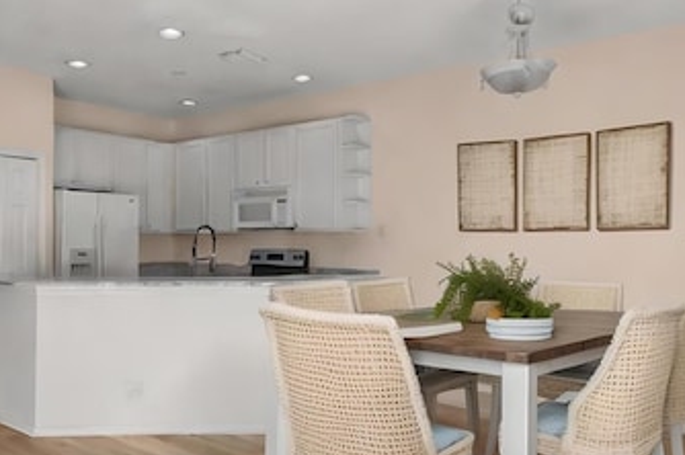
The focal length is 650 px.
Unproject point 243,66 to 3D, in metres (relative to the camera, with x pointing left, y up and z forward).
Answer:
(0.76, 1.20, 4.87)

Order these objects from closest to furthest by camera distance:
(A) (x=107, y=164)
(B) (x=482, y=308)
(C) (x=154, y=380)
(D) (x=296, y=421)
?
(D) (x=296, y=421), (B) (x=482, y=308), (C) (x=154, y=380), (A) (x=107, y=164)

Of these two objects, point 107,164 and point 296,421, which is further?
point 107,164

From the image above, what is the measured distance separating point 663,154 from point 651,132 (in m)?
0.16

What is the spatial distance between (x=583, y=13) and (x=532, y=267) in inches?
65.7

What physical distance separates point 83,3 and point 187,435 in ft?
8.46

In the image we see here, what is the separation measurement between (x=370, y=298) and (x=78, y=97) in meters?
3.79

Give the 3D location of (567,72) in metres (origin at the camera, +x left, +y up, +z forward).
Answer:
(-1.43, 1.01, 4.67)

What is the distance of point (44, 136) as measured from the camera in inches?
196

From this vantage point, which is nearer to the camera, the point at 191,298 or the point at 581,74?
the point at 191,298

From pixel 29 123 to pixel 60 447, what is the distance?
2705 mm

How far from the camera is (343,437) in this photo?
1946mm

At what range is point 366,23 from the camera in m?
4.06

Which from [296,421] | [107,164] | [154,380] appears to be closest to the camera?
[296,421]

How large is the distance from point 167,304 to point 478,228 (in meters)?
2.36

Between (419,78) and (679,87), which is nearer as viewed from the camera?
(679,87)

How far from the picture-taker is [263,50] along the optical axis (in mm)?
4492

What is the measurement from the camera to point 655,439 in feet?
8.03

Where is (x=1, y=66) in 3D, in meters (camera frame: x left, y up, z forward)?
(2.61, 1.24, 4.64)

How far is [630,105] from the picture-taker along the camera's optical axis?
4.47m

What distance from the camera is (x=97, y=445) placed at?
3463mm

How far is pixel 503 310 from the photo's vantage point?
8.46 ft

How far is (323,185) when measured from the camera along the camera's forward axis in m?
5.49
